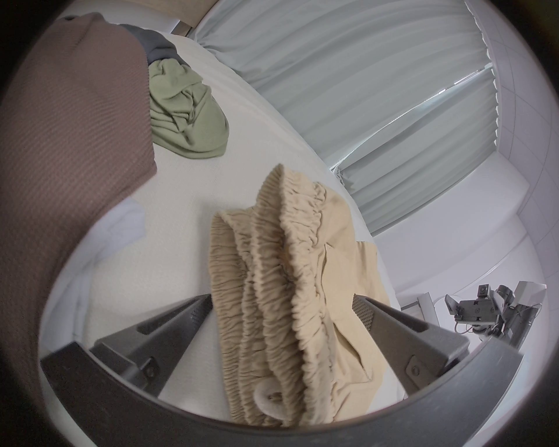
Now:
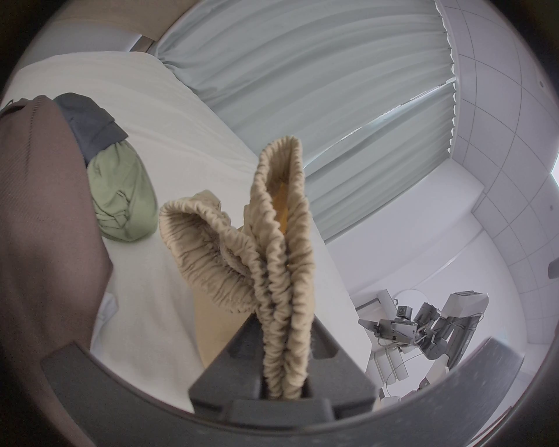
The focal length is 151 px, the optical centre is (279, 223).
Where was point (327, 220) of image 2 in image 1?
[374, 211]
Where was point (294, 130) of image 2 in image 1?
[340, 113]
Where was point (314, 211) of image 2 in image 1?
[359, 201]
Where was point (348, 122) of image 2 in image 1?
[395, 105]
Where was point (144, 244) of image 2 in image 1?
[206, 164]
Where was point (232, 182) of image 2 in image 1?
[291, 149]
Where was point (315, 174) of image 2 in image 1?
[363, 160]
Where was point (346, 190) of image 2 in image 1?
[393, 179]
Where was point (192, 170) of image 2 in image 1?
[253, 124]
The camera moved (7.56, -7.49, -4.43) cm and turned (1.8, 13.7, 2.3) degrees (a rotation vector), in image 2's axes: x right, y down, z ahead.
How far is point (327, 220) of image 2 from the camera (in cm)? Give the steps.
Same point in image 1: (374, 211)
Lens distortion: too large to triangulate
Estimated depth: about 194.3 cm
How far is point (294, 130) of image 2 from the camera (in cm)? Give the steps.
Same point in image 1: (340, 113)
Lens distortion: too large to triangulate
Estimated depth: about 103.7 cm
